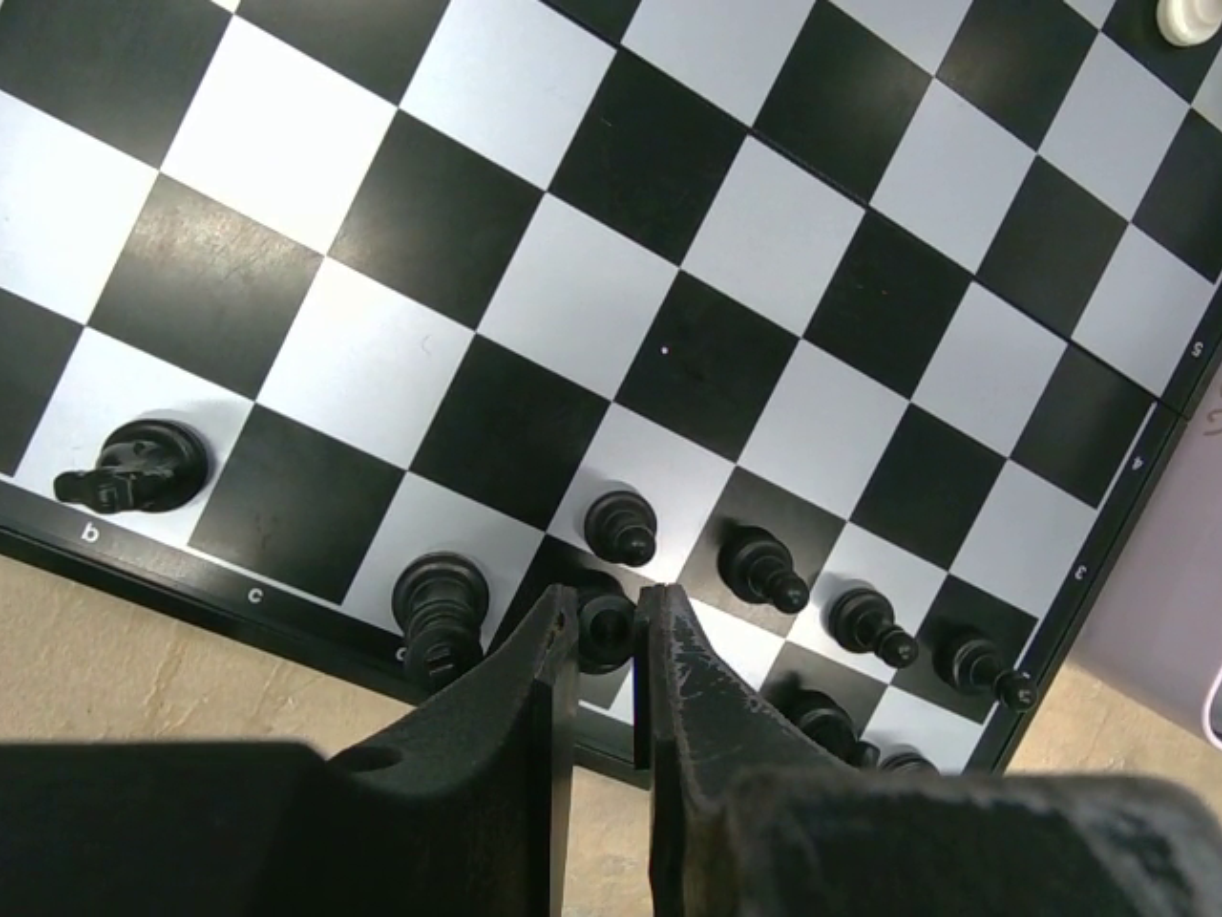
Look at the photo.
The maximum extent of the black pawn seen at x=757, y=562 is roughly 2 cm.
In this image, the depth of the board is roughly 18 cm.
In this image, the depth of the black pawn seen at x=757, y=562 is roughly 18 cm.
